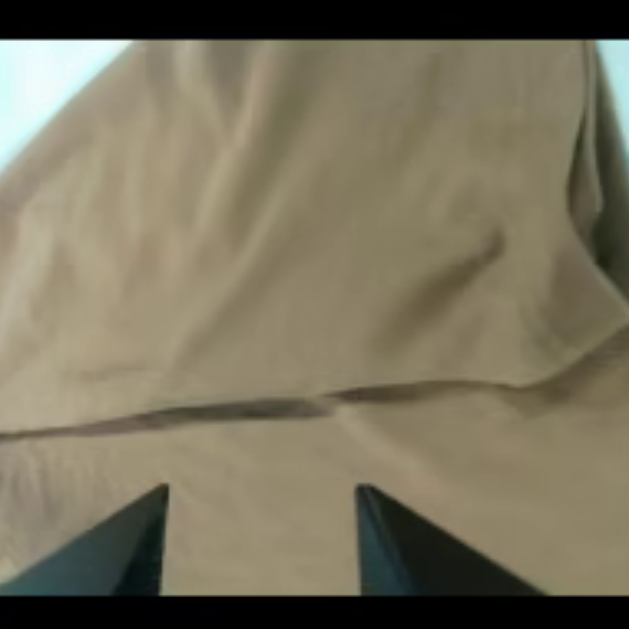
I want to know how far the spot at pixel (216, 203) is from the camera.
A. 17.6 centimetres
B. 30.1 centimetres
B. 30.1 centimetres
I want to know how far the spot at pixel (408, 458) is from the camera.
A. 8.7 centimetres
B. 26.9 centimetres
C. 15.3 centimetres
B. 26.9 centimetres
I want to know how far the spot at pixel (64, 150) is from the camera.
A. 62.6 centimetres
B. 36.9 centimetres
B. 36.9 centimetres
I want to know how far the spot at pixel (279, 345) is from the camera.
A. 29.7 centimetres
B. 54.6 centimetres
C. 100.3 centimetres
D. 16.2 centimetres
A. 29.7 centimetres
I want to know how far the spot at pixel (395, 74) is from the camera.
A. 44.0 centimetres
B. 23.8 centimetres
B. 23.8 centimetres
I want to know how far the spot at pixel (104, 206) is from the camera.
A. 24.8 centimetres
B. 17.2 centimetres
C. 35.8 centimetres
C. 35.8 centimetres
